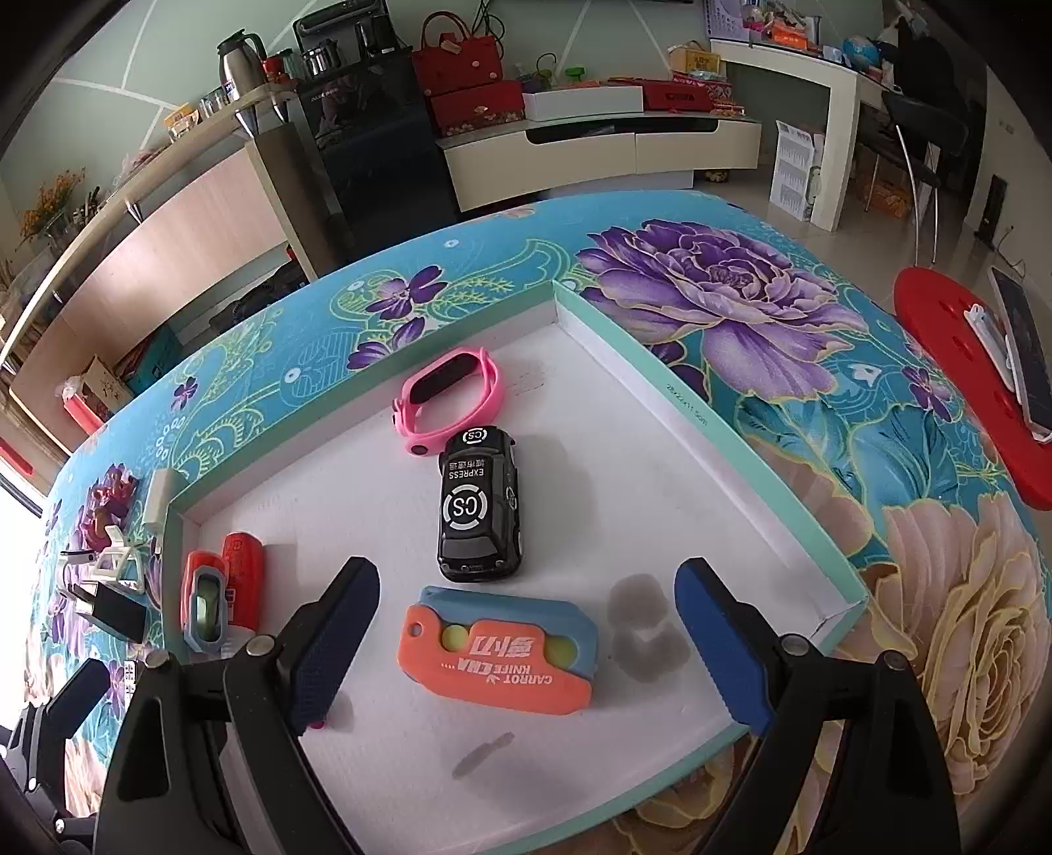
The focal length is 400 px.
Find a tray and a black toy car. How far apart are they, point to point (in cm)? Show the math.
Tray: pixel (633, 479), depth ≈ 17.9 cm
Black toy car: pixel (480, 538), depth ≈ 14.6 cm
Gap across the image ≈ 6.9 cm
Depth gap = 17.9 - 14.6 = 3.3 cm
Straight-line distance = √(gap across the image² + depth gap²) = √(6.9² + 3.3²) = 7.6 cm
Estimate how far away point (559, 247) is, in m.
0.295
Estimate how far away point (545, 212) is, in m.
0.331
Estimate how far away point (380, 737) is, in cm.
13.0
